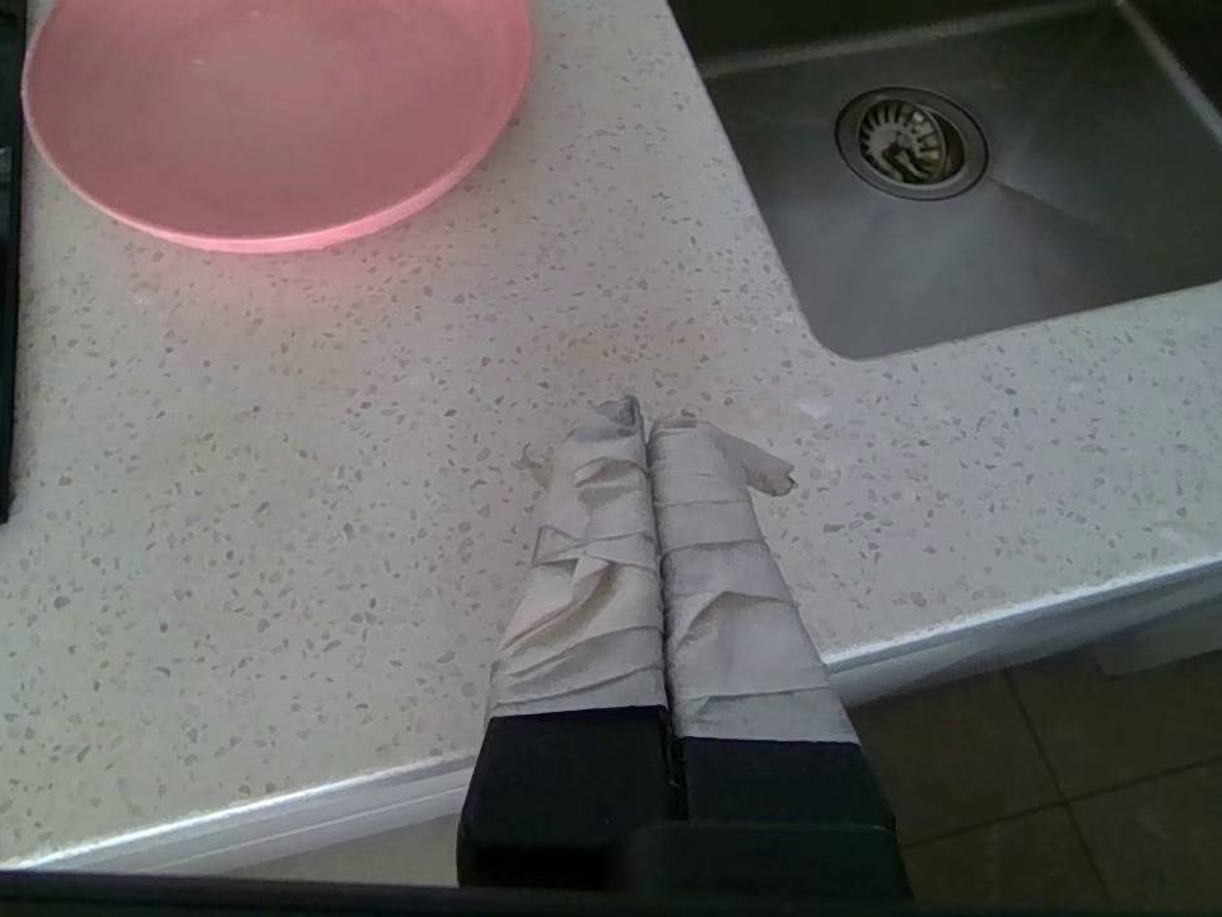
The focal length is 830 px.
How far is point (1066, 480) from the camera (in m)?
0.291
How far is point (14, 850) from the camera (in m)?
0.232
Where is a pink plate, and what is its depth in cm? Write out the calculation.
Pixel: (257, 125)
Edges: (29, 126), (504, 126)
Span in the image = 504 − 29 = 475 px
True span ≈ 17.6 cm
Distance from the camera = focal length × true span / span in the image = 830 × 17.6 / 475 = 30.8 cm
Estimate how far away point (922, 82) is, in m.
0.638
